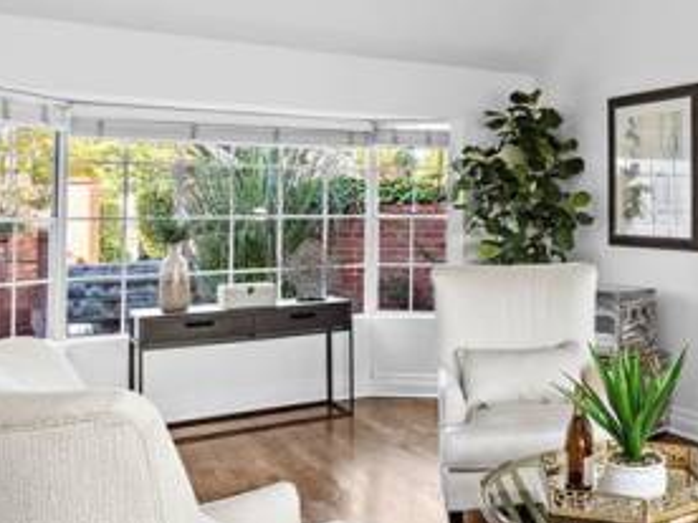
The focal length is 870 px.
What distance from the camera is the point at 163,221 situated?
556 cm

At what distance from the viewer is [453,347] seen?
3694 mm

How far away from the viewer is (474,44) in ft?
17.2

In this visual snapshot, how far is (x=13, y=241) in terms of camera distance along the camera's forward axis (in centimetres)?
516

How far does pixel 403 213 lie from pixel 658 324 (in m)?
1.98

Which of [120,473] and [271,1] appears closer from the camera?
[120,473]

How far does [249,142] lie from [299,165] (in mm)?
343

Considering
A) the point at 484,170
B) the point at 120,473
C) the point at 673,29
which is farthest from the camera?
the point at 484,170

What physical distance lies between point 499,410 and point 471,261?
7.36 feet

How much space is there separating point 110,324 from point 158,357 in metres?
0.34

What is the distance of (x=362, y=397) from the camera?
579 cm

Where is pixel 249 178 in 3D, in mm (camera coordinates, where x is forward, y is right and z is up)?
(5656, -536, 524)

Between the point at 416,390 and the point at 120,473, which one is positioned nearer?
the point at 120,473

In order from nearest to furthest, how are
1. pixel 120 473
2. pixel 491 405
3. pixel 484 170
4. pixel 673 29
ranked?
1. pixel 120 473
2. pixel 491 405
3. pixel 673 29
4. pixel 484 170

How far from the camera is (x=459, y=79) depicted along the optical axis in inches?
216

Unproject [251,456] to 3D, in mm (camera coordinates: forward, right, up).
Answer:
(4706, -411, -953)

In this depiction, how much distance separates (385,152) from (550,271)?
2.24 m

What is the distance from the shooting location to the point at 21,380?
1733 millimetres

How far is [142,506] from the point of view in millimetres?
1376

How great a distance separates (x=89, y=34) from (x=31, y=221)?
3.52 feet

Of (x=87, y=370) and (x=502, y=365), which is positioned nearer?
(x=502, y=365)

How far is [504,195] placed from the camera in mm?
5103

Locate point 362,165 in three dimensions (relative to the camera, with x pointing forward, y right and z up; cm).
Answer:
(583, 14, 64)
